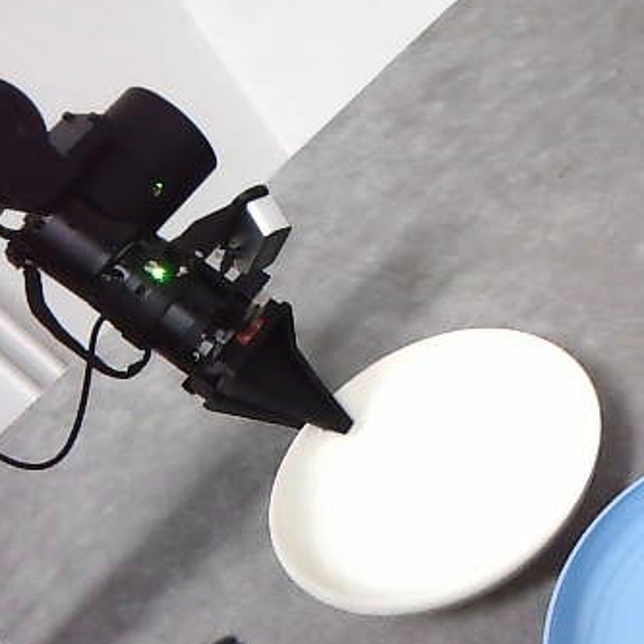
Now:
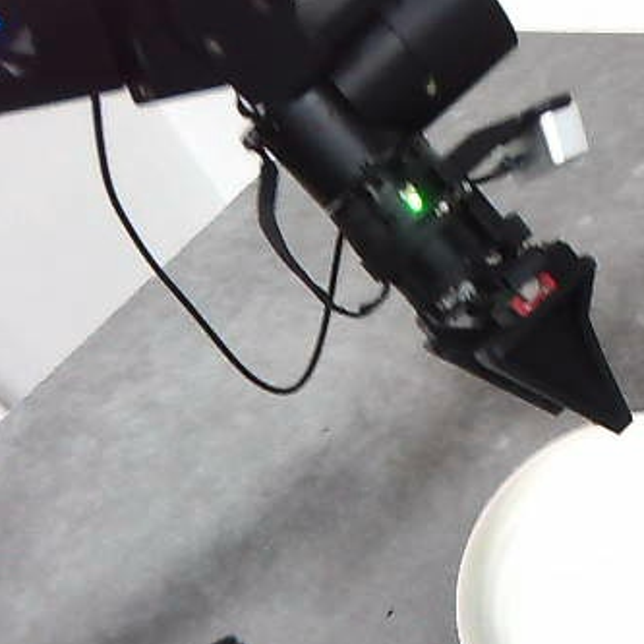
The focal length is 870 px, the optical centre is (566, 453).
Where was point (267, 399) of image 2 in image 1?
hidden
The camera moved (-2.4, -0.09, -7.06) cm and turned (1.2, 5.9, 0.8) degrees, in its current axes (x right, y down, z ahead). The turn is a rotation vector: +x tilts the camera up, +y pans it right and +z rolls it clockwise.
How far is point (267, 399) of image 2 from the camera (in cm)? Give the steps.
Match in image 1: hidden, so can't triangulate
Estimated depth: about 68.1 cm
